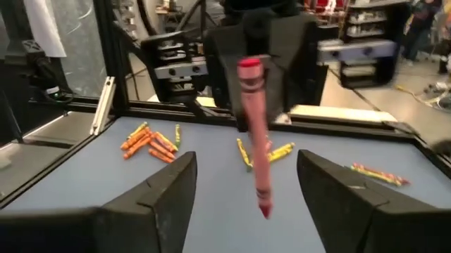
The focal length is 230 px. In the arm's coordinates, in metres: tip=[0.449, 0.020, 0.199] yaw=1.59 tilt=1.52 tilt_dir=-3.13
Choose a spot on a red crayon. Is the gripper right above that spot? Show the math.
Red crayon: pixel (255, 133)
Spot straight below the gripper: (246, 164)
Gap right in the picture ~ 0.003 m
Gap up in the picture ~ 0.000 m
Picture right, in the arm's axes = (cos(yaw), sin(yaw)) = (cos(1.59), sin(1.59)) = (-0.019, 1.000)
Picture up, in the arm's axes = (-sin(yaw), cos(yaw)) = (-1.000, -0.019)
Move = gap right * picture right + gap up * picture up = 0.003 * (-0.019, 1.000) + 0.000 * (-1.000, -0.019) = (0.000, 0.003) m
Target = tip + move = (0.449, 0.020) + (0.000, 0.003) = (0.449, 0.023) m
Length of the move = sqrt(0.000**2 + 0.003**2) = 0.003 m
Lined up (within 0.02 m)? 0.003 < 0.02, so yes
